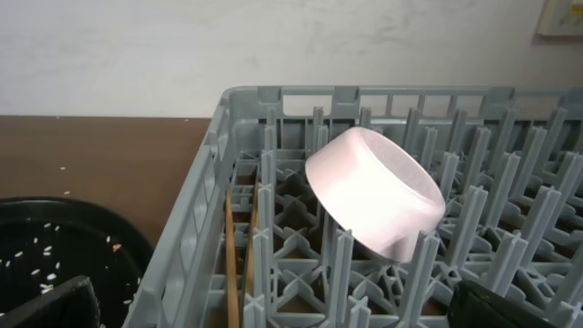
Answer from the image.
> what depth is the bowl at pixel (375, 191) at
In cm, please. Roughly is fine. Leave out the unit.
27
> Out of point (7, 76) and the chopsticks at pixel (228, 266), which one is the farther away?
point (7, 76)
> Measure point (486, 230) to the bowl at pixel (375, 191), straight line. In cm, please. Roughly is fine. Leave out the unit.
16
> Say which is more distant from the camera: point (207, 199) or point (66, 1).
point (66, 1)
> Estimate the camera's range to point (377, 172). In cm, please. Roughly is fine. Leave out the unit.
27
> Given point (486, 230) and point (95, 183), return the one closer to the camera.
point (486, 230)
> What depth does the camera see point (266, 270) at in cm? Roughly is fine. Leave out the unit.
25
